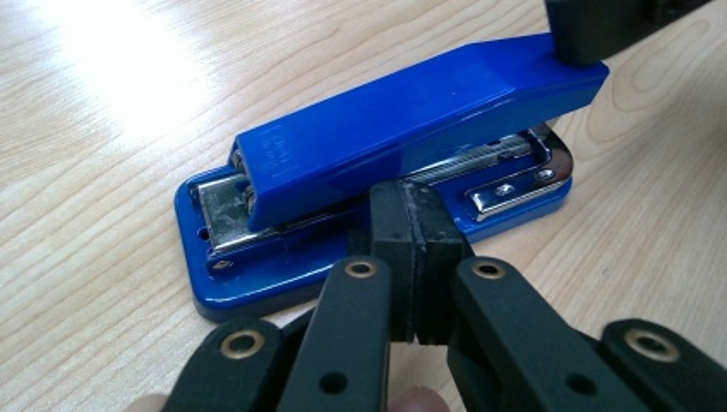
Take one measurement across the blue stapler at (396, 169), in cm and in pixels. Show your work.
Physical span ≈ 13.0 cm
Opposite edges: (184, 247), (592, 99)
Span in pixels = √((592 − 184)² + (247 − 99)²) = 434 px
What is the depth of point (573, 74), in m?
0.10
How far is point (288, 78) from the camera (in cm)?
16.6
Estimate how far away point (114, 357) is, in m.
0.10
